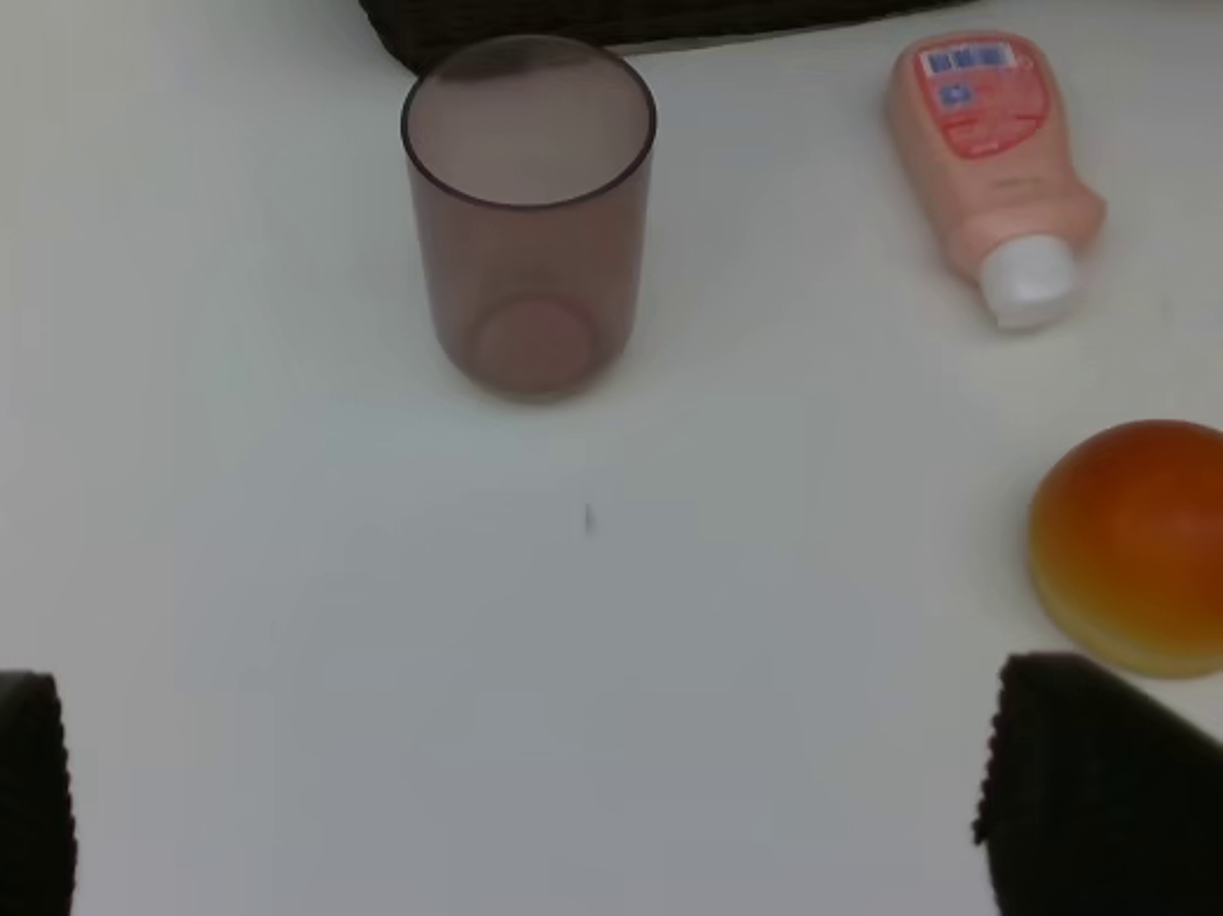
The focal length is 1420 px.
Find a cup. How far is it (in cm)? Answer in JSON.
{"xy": [525, 214], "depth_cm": 35.7}
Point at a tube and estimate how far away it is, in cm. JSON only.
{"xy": [989, 169], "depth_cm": 44.3}
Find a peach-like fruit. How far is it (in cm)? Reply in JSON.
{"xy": [1130, 542], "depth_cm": 35.0}
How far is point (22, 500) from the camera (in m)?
0.420
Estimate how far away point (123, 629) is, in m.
0.393
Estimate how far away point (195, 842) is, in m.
0.356
